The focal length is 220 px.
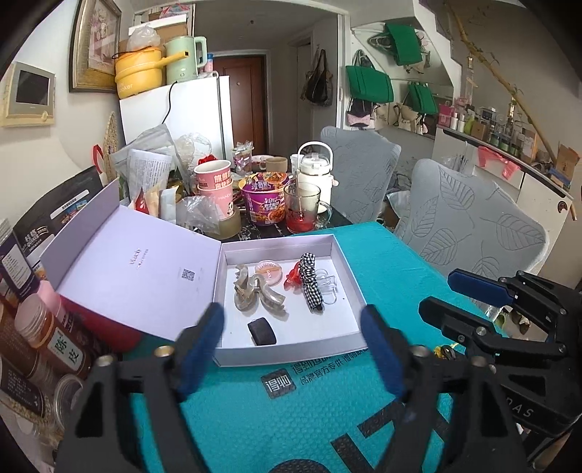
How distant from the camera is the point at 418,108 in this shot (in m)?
1.617

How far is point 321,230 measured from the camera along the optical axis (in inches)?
20.02

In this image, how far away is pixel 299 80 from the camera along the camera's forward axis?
7.379ft

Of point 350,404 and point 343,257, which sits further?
point 343,257

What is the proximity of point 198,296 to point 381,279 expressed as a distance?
0.315 m

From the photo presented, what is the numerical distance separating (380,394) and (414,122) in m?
2.470

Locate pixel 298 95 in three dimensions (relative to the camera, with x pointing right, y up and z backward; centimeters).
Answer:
(10.5, 194.5, -240.8)

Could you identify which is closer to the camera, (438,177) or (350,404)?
(350,404)

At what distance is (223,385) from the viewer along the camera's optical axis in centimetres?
24.1

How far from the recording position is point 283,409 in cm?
21.9

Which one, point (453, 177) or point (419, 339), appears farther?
point (453, 177)

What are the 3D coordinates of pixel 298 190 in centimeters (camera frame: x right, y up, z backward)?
(2.0, 13.1, -51.3)

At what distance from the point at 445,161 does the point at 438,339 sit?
142.2 centimetres

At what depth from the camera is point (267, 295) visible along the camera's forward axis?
325 millimetres

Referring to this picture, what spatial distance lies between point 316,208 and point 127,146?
1.671ft

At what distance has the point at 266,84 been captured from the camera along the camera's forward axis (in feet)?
9.420

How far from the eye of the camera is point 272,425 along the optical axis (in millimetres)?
201
